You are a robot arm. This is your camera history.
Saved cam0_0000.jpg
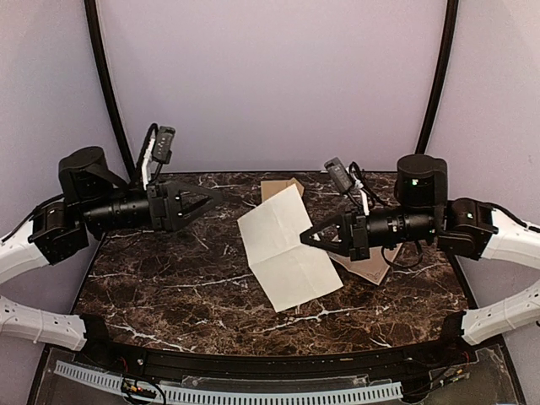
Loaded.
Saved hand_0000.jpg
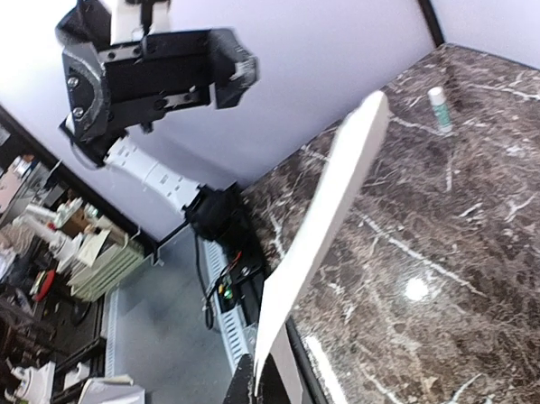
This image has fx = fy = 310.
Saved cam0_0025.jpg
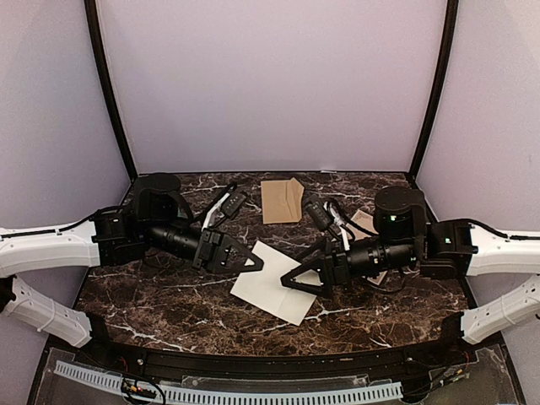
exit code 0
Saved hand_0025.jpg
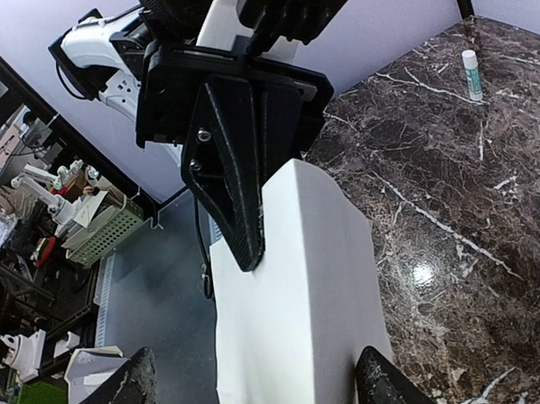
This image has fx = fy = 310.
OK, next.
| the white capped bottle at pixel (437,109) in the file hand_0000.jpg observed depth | 48.2 centimetres |
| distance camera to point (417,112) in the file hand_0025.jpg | 49.7 centimetres |
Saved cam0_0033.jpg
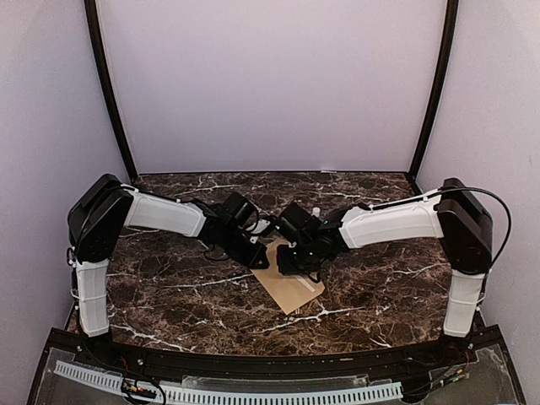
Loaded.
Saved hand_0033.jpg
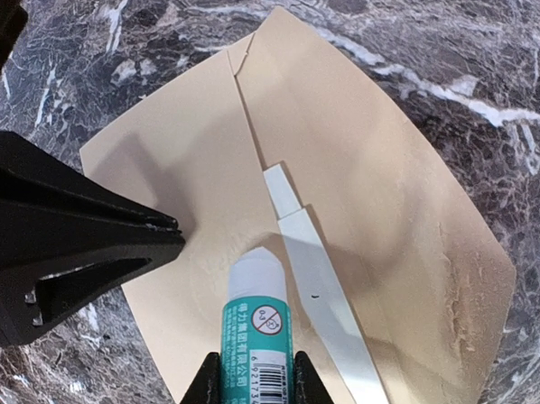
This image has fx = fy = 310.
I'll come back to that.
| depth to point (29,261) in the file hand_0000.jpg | 249.3 centimetres |
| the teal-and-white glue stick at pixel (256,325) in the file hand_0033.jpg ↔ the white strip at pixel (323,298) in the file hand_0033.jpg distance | 3.7 centimetres |
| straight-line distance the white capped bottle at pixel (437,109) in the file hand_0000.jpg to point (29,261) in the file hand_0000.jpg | 352.3 centimetres |
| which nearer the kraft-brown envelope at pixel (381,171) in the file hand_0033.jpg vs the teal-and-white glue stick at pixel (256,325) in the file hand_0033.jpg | The teal-and-white glue stick |
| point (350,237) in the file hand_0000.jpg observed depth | 49.6 centimetres |
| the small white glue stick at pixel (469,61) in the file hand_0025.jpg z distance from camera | 38.7 centimetres |
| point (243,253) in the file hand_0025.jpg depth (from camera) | 11.6 centimetres |
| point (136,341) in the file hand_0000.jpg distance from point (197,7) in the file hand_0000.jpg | 74.9 centimetres |
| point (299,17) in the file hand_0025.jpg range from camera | 10.3 centimetres |
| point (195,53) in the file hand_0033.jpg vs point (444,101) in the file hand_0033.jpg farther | Point (195,53) in the file hand_0033.jpg |
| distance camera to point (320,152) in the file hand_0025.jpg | 57.1 centimetres |
